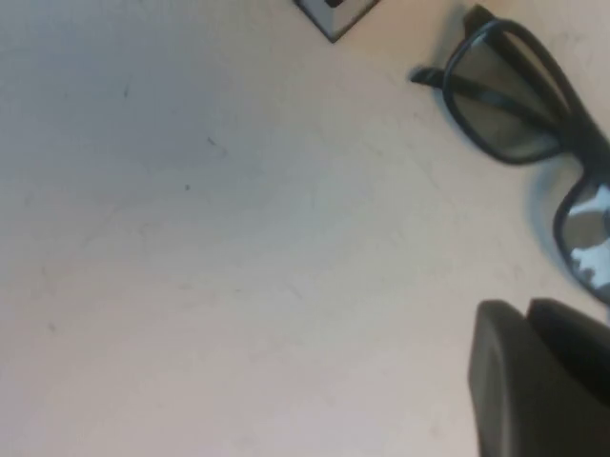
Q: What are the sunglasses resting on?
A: The sunglasses are on a pale, flat surface.
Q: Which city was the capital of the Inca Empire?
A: Cusco
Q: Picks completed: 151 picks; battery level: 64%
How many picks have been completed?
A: 151 picks
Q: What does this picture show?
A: It shows a mostly empty pale surface seen close up, with dark sunglasses at the upper right and parts of other dark objects at the edges.
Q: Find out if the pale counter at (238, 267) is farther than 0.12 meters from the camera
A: Yes
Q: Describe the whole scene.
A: A pair of dark-framed sunglasses lies on a pale, plain surface with a few small dark specks, and part of the glasses is cut off at the right edge. A dark and silvery object is only partly in view at the top, and a dark shape, probably part of the gripper, fills the lower right corner. Most of the surface is empty.
